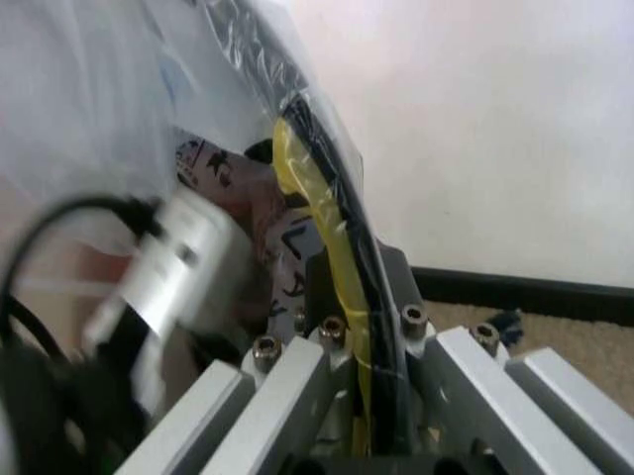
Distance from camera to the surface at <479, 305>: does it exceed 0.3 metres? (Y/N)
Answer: Y
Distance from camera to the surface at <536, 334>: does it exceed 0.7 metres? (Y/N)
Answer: N
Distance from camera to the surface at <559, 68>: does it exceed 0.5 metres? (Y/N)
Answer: N
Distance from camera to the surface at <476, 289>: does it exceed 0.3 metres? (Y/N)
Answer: Y
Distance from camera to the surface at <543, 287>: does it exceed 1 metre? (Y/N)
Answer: N
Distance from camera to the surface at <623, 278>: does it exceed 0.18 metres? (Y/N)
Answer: Y
